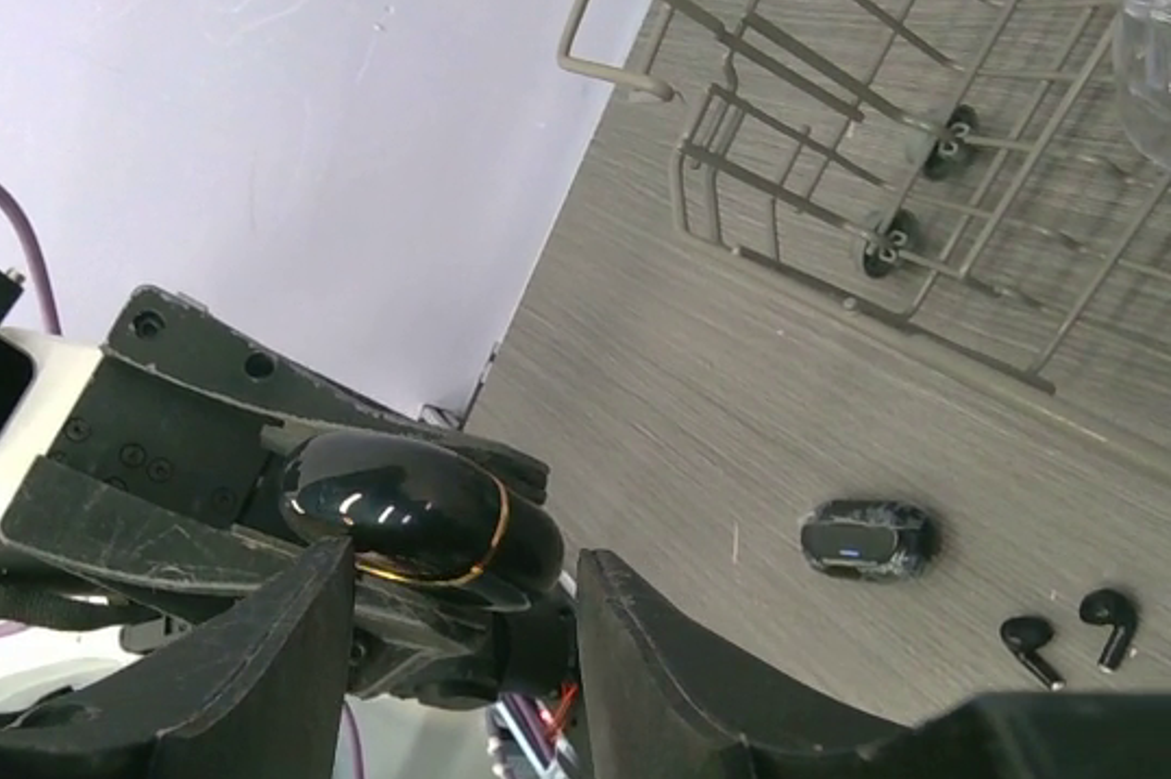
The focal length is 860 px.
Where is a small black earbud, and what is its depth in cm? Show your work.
Location: (1106, 606)
Opposite edges: (1100, 591), (1126, 658)
Apparent size = √((1126 - 1100)² + (658 - 591)²) = 72 px
Physical size ≈ 2.6 cm
Depth = focal length × physical size / apparent size = 860 × 2.6 / 72 = 31.1 cm
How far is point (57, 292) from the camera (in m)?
0.64
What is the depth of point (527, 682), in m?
0.55
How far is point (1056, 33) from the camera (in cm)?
38.1
